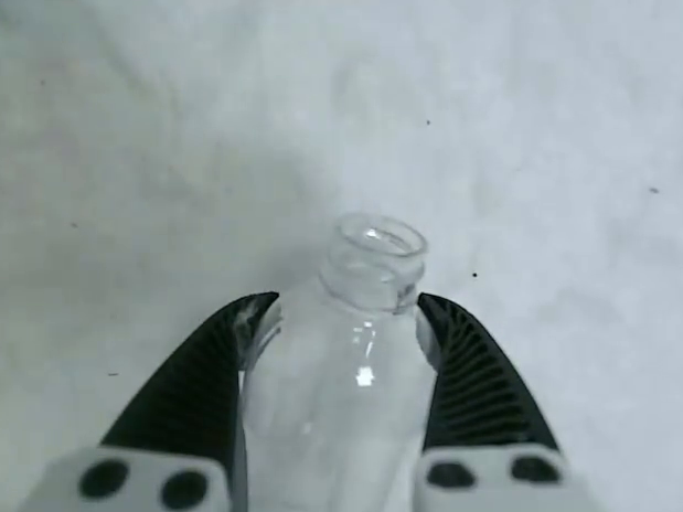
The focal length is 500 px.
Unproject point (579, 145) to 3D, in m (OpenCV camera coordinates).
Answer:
(0.061, -0.029, 0.127)

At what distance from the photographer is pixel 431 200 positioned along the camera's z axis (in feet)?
0.43

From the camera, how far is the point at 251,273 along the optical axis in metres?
0.14

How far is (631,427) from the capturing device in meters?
0.15

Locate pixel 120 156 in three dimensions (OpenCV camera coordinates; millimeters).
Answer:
(-56, -26, 129)

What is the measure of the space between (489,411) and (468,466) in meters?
0.02

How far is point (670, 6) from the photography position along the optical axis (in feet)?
0.39

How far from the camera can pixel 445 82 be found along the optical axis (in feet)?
0.40

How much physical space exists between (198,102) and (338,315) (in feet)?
0.22

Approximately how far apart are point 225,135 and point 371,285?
54mm

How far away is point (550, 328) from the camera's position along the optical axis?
5.48 inches

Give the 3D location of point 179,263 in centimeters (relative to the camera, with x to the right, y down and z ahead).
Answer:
(-4.4, 0.2, 13.5)

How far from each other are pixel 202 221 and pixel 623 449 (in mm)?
141

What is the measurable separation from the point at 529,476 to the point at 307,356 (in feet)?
0.25

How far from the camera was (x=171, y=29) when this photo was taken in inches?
4.77

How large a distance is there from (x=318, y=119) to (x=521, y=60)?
0.05 meters

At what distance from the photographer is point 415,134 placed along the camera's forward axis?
0.415 ft

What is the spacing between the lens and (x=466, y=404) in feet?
0.31
